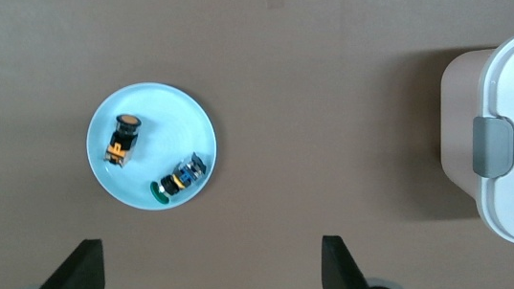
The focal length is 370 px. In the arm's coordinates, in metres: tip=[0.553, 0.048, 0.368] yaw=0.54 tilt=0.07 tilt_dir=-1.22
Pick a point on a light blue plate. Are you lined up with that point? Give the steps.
Light blue plate: pixel (176, 130)
Going straight down, the gripper lands at: (234, 108)
Gap right in the image ≈ -0.085 m
Gap up in the image ≈ -0.031 m
Image right, in the arm's axes = (cos(yaw), sin(yaw)) = (cos(0.54), sin(0.54)) = (0.858, 0.514)
Image up, in the arm's axes = (-sin(yaw), cos(yaw)) = (-0.514, 0.858)
Move = gap right · image right + gap up · image up = -0.085 · (0.858, 0.514) + (-0.031) · (-0.514, 0.858) = (-0.057, -0.070) m
New position = tip + move = (0.553, 0.048) + (-0.057, -0.070) = (0.496, -0.022) m
Distance to move = √((-0.057)² + (-0.070)²) = 0.090 m
Lined up (within 0.02 m)? 0.090 ≥ 0.02, so no
